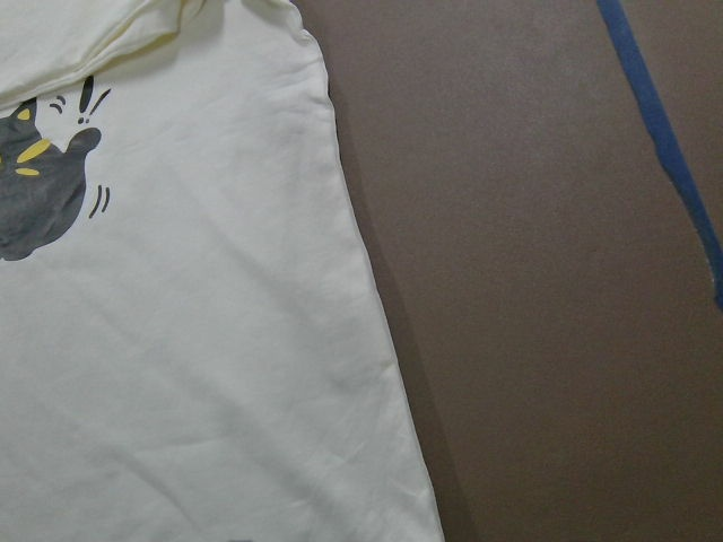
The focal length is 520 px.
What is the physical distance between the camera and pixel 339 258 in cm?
26.9

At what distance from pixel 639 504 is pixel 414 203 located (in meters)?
0.164

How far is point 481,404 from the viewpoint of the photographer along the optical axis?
23.6 cm

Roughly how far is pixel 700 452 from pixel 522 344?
0.079 metres

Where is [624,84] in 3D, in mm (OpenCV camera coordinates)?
(125, -89, 250)

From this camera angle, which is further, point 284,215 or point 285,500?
point 284,215

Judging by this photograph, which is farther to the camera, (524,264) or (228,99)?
(228,99)

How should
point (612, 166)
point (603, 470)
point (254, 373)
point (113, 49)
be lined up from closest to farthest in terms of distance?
point (603, 470), point (612, 166), point (254, 373), point (113, 49)

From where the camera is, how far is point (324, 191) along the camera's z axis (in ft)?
0.923

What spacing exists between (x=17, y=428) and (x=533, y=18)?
367mm

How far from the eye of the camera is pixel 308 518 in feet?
0.803

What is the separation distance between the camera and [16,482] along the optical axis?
295mm

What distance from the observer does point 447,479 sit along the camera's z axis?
23.3 cm

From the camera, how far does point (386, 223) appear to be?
270 mm

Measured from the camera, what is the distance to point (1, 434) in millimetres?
305

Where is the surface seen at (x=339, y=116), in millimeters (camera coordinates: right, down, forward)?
(-13, -85, 293)

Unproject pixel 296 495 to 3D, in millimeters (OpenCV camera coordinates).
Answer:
(-32, 108, 249)

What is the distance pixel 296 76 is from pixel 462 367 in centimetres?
19.0

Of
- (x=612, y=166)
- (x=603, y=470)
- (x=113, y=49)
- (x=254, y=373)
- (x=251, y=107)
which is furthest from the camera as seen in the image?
(x=113, y=49)

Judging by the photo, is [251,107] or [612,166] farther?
[251,107]

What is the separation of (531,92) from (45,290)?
0.304 meters

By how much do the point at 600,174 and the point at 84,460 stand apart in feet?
1.002

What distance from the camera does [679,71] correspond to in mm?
243
